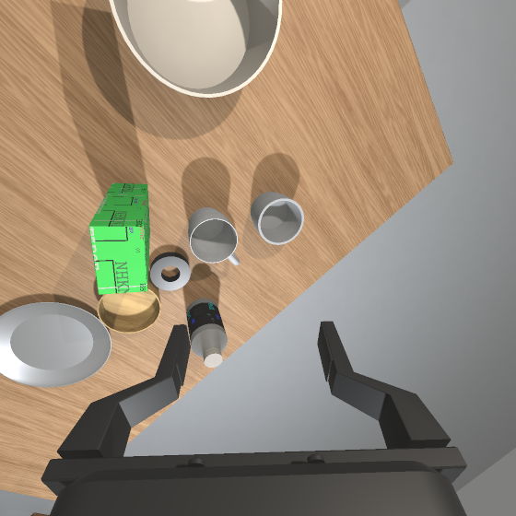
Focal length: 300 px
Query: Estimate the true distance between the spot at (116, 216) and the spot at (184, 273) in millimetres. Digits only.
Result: 223
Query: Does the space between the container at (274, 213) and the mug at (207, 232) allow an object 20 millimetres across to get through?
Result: Yes
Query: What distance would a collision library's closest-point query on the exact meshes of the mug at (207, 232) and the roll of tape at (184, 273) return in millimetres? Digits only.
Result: 40
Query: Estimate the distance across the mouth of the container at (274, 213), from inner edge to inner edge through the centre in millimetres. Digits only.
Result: 72
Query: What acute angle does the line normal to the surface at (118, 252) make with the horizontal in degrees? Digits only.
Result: 90
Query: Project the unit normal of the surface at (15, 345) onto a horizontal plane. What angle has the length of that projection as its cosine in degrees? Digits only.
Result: 89
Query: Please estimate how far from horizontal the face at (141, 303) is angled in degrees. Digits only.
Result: 0
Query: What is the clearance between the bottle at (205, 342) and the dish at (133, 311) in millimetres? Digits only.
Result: 53
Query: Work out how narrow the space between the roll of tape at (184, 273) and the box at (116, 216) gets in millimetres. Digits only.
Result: 44
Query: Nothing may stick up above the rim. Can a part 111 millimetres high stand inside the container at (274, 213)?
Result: No
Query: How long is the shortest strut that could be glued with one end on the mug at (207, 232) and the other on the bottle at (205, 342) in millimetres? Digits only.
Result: 106
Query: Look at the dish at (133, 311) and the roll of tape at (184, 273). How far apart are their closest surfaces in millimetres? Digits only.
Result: 5
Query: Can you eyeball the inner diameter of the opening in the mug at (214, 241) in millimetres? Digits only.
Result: 70
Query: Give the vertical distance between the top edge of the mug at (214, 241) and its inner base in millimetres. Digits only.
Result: 78
